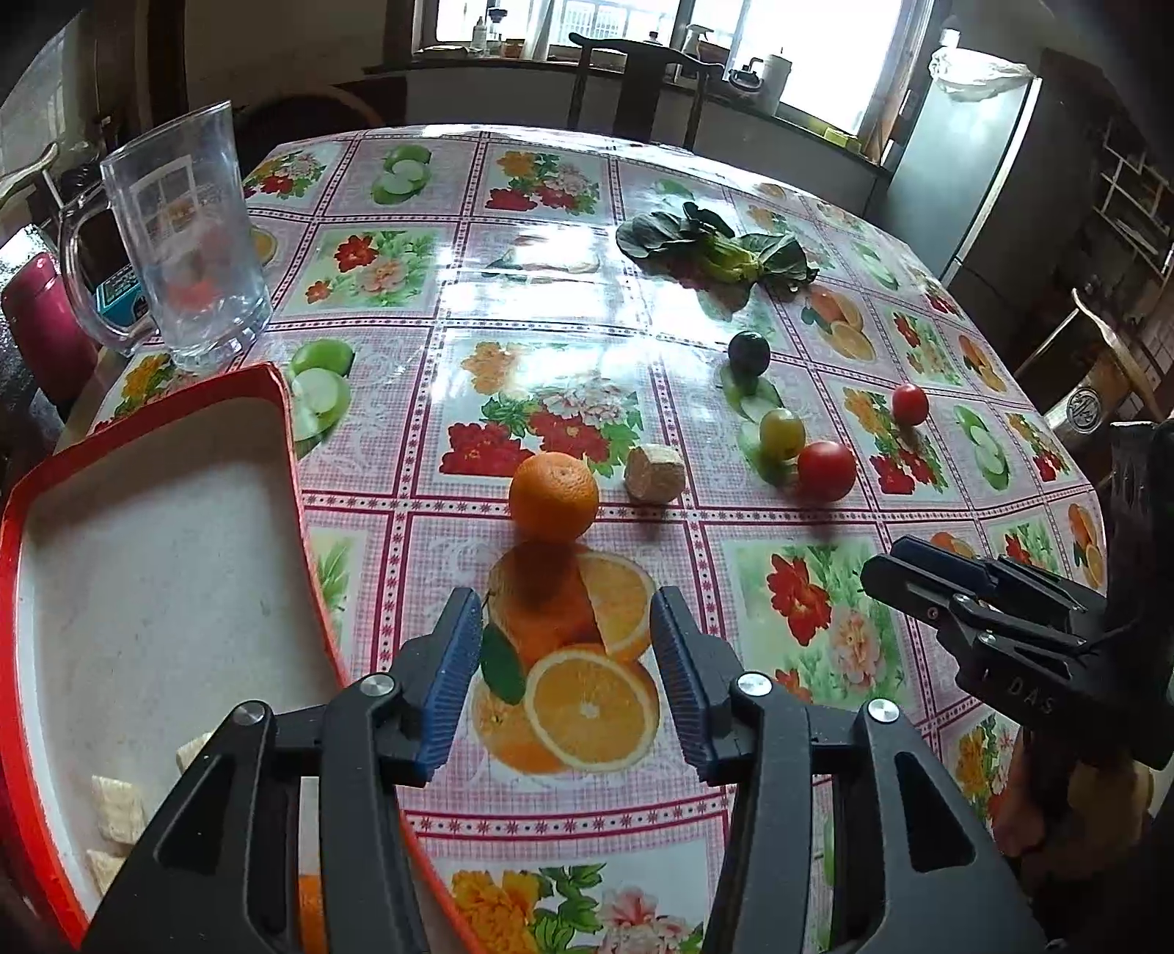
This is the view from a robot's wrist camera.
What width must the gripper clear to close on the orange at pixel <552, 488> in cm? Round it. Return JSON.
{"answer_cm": 3}
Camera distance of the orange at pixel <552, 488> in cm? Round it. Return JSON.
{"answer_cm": 16}
